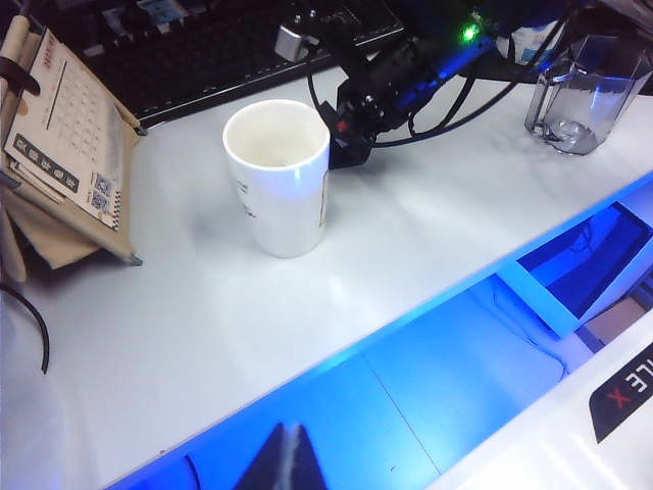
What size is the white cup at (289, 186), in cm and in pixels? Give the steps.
Real size ≈ 14.0 cm
Edge pixels: (265, 101), (308, 251)
Apparent size = √((308 − 265)² + (251 − 101)²) = 156 px
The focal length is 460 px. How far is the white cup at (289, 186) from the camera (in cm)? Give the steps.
Depth = focal length × real size ÷ apparent size = 460 × 14.0 ÷ 156 = 41.3 cm
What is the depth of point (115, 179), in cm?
45.1
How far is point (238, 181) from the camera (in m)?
0.359
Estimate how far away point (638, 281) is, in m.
1.142
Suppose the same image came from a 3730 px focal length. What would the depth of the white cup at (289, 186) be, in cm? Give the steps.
Depth = focal length × real size ÷ apparent size = 3730 × 14.0 ÷ 156 = 334.7 cm
